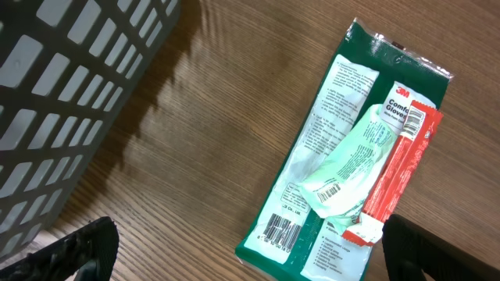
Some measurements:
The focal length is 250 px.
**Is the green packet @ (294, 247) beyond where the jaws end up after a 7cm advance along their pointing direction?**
Yes.

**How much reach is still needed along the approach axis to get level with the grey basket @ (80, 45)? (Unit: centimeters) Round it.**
11cm from the fingertips.

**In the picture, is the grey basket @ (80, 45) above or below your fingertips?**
In the picture, the grey basket @ (80, 45) is above the fingertips.

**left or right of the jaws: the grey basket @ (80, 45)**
For the grey basket @ (80, 45), it's left.

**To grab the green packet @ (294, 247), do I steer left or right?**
Right for the green packet @ (294, 247).

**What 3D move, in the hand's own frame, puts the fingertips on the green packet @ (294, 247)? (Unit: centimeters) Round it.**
Move the gripper 5cm right, 15cm down and 12cm forward.

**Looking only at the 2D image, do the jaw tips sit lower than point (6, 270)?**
No.

